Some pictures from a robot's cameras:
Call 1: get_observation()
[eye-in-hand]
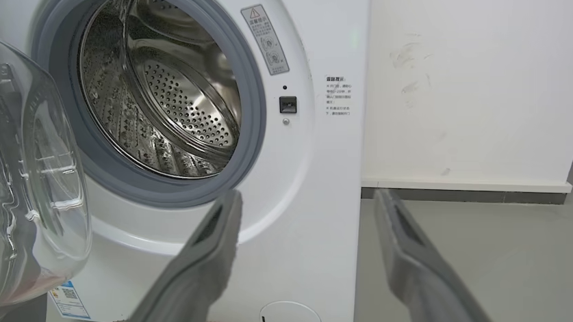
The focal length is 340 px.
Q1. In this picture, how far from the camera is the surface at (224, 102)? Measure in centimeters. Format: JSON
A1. {"answer_cm": 84.8}

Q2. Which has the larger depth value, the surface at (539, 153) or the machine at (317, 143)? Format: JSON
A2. {"answer": "surface at (539, 153)"}

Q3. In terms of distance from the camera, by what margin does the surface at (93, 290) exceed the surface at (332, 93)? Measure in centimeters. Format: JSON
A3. {"answer_cm": 23.8}

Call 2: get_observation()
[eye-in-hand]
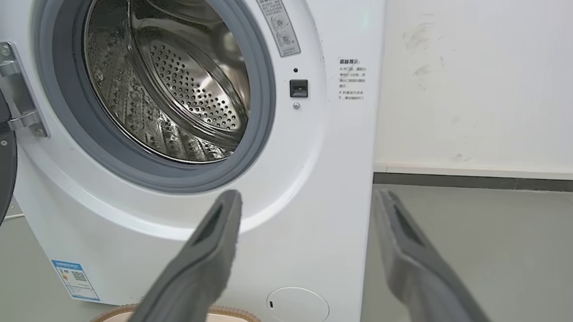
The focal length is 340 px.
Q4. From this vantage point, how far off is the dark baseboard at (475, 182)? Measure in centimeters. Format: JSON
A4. {"answer_cm": 104.3}

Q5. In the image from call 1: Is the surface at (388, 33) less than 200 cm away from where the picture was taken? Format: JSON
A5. {"answer": true}

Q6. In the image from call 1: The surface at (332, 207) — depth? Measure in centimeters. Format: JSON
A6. {"answer_cm": 48.0}

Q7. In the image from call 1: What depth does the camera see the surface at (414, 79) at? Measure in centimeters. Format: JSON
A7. {"answer_cm": 94.8}

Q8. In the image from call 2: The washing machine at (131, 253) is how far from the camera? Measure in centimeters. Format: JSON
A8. {"answer_cm": 61.3}

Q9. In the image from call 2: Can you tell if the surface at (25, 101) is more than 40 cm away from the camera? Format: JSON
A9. {"answer": true}

